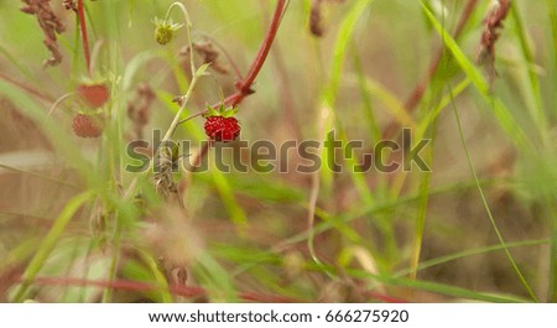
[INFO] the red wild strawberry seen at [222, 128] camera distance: 14.9 in
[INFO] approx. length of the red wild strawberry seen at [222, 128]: 0.4 in
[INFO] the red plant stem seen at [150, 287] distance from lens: 15.9 in
